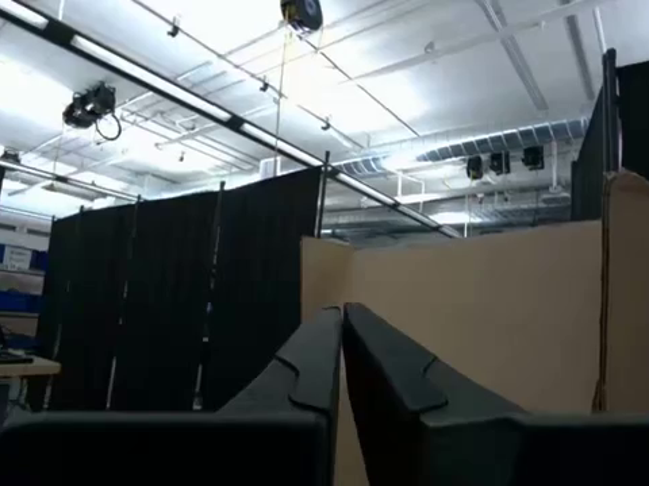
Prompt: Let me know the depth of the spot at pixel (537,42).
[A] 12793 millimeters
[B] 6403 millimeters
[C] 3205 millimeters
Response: C

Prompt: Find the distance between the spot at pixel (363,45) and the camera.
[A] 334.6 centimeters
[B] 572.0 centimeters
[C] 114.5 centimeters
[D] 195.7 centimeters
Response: A

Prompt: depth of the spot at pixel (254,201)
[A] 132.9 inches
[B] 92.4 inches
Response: B

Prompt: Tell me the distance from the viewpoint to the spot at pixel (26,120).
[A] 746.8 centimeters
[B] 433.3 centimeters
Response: B

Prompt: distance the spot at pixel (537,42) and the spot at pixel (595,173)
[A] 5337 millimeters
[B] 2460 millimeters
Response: B

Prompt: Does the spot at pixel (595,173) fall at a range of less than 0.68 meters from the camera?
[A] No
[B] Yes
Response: A

